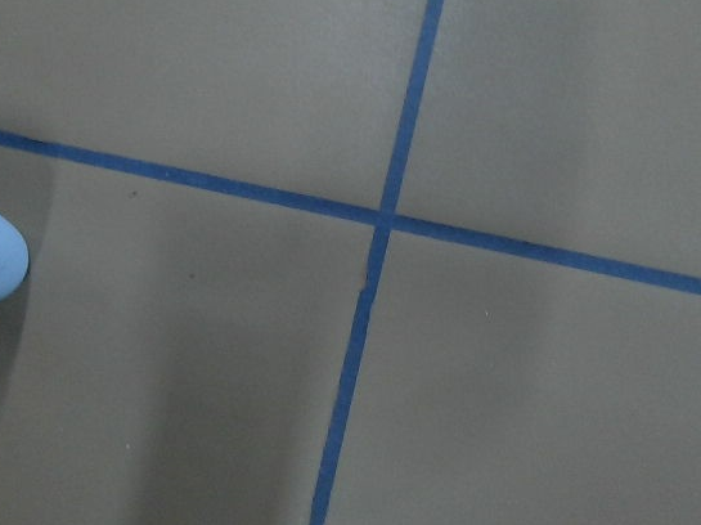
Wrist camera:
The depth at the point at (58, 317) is 37.0 cm.
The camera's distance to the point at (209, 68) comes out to 38.0 cm.
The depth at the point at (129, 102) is 37.9 cm.
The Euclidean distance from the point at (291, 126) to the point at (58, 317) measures 19.0 cm.
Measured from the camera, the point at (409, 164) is 37.4 cm away.
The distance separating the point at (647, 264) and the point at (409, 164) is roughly 15.7 cm.
